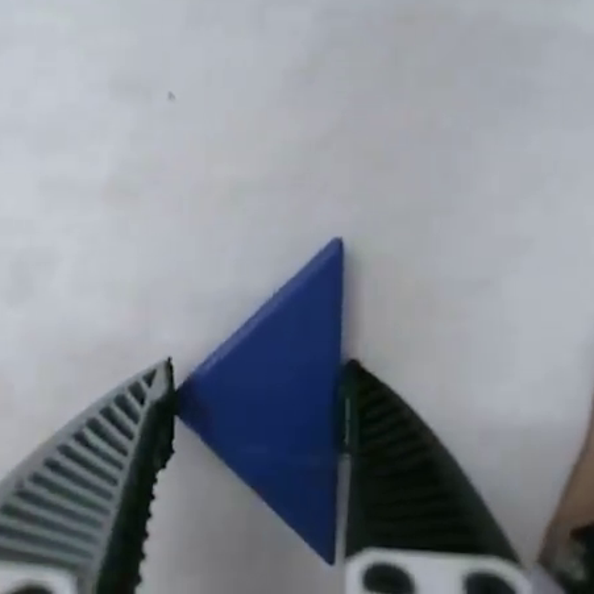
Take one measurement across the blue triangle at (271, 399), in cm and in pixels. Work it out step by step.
Physical size ~ 3.0 cm
Edges: (179, 397), (333, 401)
Apparent size = sqrt((333 - 179)**2 + (401 - 397)**2) = 154 px
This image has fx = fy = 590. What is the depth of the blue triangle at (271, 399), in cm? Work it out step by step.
Depth = focal length * physical size / apparent size = 590 * 3.0 / 154 = 11.5 cm
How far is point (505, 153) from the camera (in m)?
0.110
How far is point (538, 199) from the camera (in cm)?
11.1
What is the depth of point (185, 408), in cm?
11.6
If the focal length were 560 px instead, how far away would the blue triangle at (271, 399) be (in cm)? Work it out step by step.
Depth = focal length * physical size / apparent size = 560 * 3.0 / 154 = 10.9 cm
